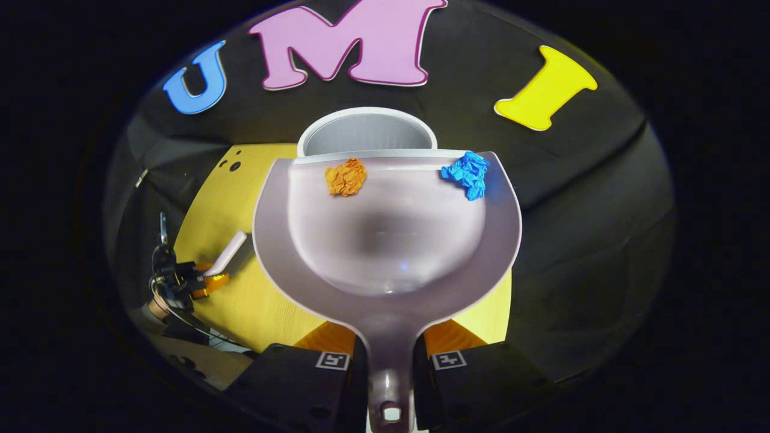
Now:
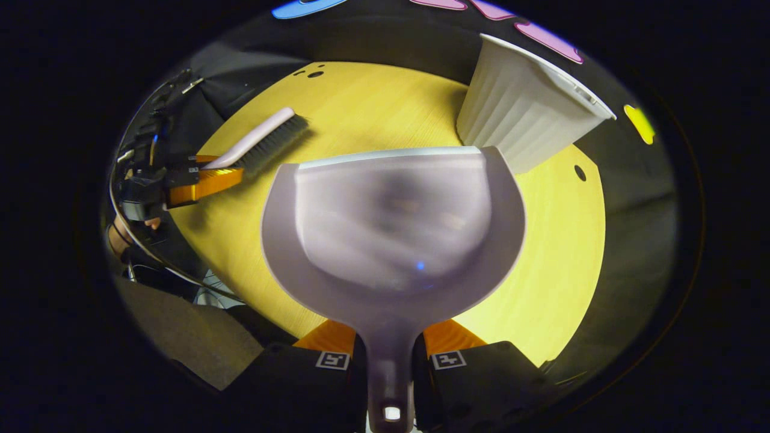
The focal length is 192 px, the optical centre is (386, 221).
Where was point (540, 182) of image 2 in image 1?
hidden
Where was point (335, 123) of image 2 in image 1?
hidden
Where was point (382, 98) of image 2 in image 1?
hidden
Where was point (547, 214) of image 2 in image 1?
hidden
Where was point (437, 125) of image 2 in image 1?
hidden
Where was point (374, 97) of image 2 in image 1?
hidden
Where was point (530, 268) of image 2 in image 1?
hidden
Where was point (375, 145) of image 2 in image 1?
hidden
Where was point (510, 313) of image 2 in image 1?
hidden
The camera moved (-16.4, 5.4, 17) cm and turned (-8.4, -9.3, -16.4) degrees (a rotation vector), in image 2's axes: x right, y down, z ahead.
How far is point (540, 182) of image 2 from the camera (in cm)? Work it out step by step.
Match in image 1: hidden, so can't triangulate
Estimated depth ≈ 24.2 cm
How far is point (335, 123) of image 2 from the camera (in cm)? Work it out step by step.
Match in image 1: hidden, so can't triangulate
Estimated depth ≈ 28.6 cm
